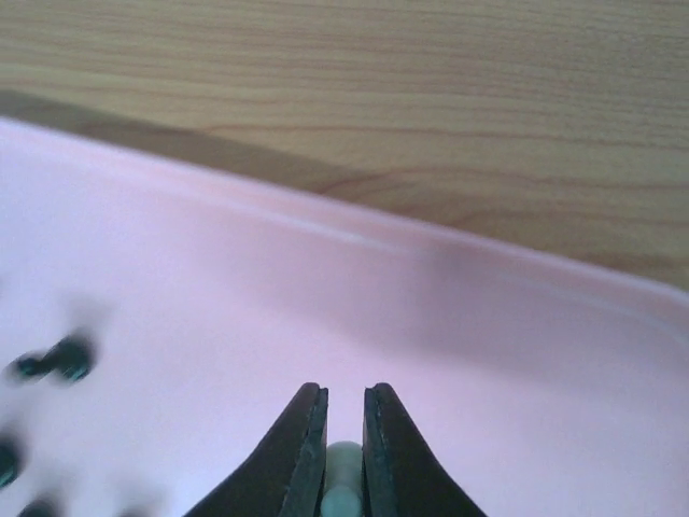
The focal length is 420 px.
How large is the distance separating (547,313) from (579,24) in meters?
0.094

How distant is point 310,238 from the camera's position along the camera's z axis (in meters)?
0.141

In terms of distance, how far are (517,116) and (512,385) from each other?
84 mm

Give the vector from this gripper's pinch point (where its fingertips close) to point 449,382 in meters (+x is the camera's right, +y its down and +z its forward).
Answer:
(0.031, 0.004, 0.034)

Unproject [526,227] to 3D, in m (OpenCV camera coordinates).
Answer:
(0.057, -0.009, 0.132)

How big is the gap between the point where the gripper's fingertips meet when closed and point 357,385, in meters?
0.039

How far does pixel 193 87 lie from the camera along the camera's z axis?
0.513ft

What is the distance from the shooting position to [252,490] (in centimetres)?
5.3

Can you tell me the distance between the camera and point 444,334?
130mm

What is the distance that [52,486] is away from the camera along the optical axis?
14.6 centimetres

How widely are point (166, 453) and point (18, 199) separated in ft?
0.365

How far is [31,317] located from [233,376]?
0.081m

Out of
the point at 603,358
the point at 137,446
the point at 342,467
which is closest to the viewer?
the point at 342,467

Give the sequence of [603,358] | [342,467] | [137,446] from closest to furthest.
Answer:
[342,467] < [603,358] < [137,446]

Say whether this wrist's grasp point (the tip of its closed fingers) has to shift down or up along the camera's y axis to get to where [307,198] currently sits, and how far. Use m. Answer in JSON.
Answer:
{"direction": "up", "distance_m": 0.052}

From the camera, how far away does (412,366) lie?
0.430 feet

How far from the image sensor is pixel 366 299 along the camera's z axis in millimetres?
136

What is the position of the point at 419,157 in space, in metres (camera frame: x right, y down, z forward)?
(0.025, -0.033, 0.140)

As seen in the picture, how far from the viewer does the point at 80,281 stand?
0.153 m

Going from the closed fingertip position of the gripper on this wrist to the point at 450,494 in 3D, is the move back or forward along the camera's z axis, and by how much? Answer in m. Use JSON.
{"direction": "back", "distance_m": 0.042}

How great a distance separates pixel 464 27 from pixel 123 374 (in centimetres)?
16.8

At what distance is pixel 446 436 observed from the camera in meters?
0.128

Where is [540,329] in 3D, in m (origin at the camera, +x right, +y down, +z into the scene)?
(0.059, 0.021, 0.126)

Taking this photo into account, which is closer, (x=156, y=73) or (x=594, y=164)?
(x=594, y=164)

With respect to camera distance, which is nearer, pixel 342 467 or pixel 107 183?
pixel 342 467

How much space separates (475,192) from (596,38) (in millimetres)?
62

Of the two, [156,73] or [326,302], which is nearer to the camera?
[326,302]
